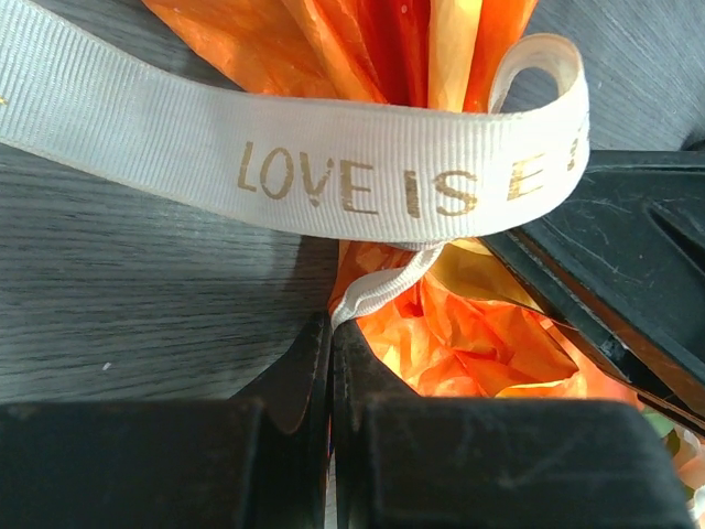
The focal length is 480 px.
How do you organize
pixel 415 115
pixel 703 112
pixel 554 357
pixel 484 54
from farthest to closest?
pixel 703 112 → pixel 554 357 → pixel 484 54 → pixel 415 115

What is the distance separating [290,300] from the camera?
143 millimetres

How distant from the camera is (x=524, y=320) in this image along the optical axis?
0.157 m

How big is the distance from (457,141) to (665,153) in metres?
0.052

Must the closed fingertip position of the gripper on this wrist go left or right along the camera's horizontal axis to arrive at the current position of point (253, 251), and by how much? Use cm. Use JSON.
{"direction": "left", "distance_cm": 1.9}

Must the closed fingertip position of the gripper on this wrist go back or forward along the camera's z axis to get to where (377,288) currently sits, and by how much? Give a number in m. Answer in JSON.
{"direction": "back", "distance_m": 0.022}

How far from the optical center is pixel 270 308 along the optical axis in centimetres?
13.9

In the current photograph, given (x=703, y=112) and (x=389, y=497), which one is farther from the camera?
(x=703, y=112)

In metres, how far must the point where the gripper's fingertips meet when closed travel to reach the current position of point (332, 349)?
0.037

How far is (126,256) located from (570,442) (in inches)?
3.91

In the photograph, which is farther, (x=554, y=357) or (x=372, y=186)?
(x=554, y=357)

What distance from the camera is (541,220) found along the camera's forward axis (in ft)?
0.338

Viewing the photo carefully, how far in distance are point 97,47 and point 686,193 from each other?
126 millimetres

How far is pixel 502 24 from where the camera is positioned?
0.112m

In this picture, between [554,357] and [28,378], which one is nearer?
[28,378]

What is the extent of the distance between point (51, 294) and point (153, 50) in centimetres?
5.5

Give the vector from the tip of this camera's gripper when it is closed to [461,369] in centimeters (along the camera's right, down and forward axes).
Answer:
(4.5, 1.7, 1.6)

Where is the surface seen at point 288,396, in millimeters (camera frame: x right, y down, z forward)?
(-11, 23, 82)

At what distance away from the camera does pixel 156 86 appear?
96 millimetres

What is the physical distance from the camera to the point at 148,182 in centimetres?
10.1

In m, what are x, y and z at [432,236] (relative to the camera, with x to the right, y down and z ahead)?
(0.016, -0.006, 0.096)

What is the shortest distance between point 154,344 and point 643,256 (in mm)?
115

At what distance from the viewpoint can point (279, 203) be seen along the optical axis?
9.9 cm

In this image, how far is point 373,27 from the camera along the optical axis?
115 mm

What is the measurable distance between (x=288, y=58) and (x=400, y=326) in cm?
8.6

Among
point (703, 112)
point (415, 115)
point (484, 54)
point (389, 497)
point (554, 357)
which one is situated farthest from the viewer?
point (703, 112)

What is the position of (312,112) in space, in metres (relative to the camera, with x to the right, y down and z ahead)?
(-0.008, -0.029, 0.092)
